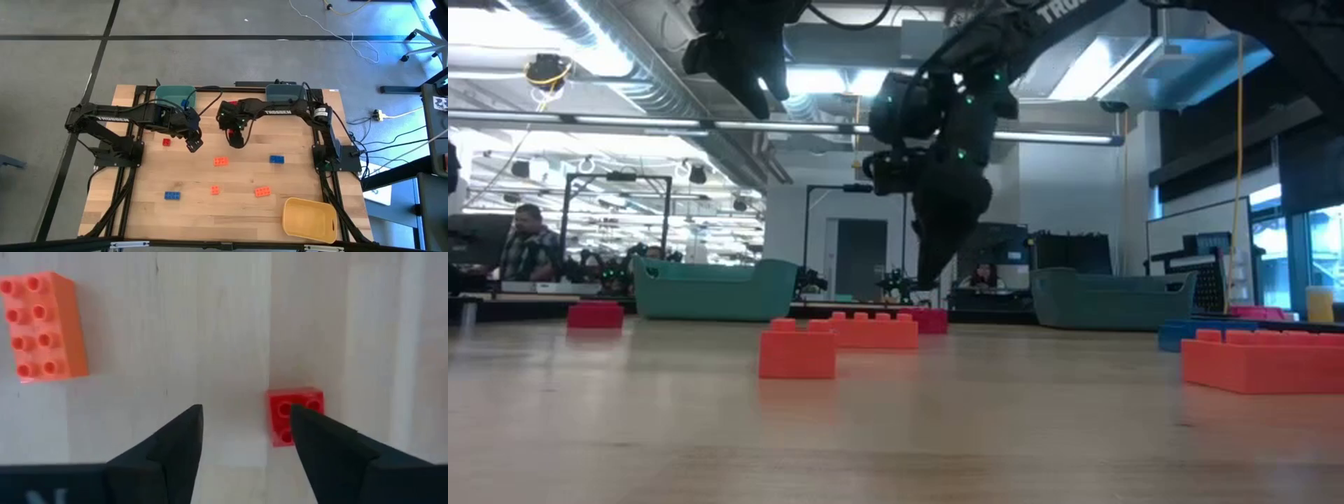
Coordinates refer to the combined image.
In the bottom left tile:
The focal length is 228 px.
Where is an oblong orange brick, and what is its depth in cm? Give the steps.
Position in the image: (43, 325)
Edge pixels: (35, 274), (52, 380)
Size in pixels = √((52 − 35)² + (380 − 274)²) = 107 px
Physical size ≈ 6.2 cm
Depth = focal length × physical size / size in pixels = 228 × 6.2 / 107 = 13.2 cm
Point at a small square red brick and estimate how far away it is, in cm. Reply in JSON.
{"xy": [281, 422], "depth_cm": 12.7}
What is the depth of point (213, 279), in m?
0.146
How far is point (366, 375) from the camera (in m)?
0.149
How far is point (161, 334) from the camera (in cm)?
15.0
